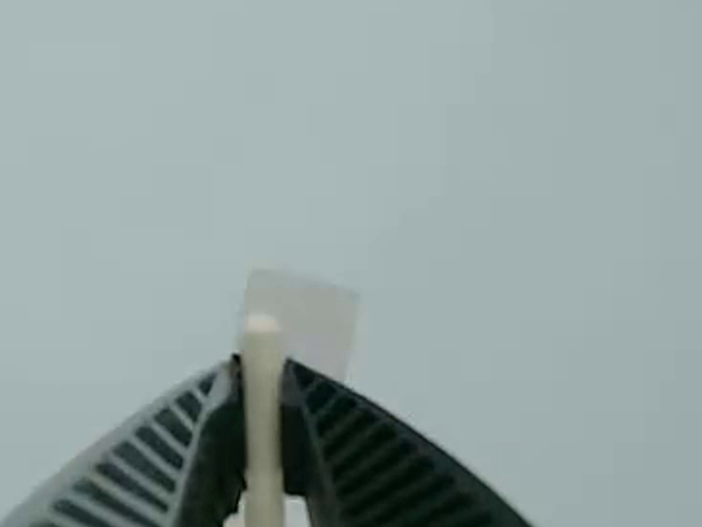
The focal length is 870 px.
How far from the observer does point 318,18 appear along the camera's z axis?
0.406 metres

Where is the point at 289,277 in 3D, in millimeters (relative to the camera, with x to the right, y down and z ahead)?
(-29, 7, 408)

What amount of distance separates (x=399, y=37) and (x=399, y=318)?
13.7 cm

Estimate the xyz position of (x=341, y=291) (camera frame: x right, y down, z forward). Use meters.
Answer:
(-0.005, 0.013, 0.417)

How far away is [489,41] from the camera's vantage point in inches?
16.98

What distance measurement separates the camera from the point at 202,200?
395mm

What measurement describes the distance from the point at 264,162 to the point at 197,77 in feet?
0.161

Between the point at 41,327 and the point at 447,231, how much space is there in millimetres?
196

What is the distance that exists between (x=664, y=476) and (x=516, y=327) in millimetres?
124

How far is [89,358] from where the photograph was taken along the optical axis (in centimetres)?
38.1

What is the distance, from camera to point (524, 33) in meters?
0.436

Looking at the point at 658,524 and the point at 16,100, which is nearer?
the point at 16,100

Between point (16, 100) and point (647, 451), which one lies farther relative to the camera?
point (647, 451)

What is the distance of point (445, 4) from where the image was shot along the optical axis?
0.423 m

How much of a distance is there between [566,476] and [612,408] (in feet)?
0.143

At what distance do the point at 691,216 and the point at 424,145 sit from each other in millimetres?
157

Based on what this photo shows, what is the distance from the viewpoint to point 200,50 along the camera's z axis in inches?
15.36

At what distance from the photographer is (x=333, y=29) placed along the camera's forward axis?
409mm

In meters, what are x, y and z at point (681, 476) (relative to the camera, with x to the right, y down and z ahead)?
(0.182, 0.117, 0.486)

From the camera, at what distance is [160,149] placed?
388mm
